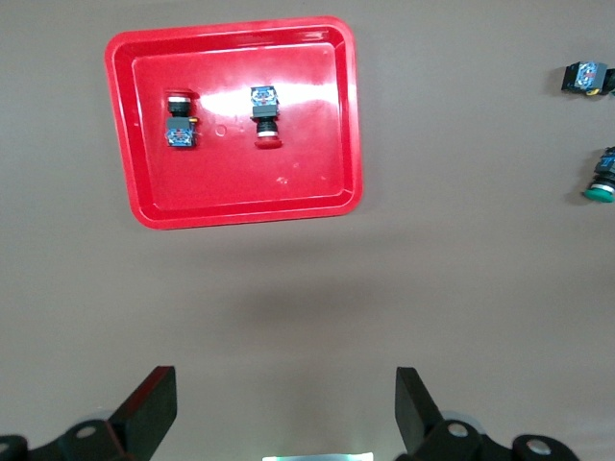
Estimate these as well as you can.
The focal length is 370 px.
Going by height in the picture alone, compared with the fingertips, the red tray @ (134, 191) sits higher.
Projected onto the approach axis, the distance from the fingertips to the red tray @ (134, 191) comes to 36.5 cm.
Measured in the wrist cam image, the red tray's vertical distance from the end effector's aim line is 9.1 cm up.
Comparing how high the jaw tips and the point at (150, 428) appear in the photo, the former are higher.
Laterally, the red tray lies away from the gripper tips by 23.8 cm left.
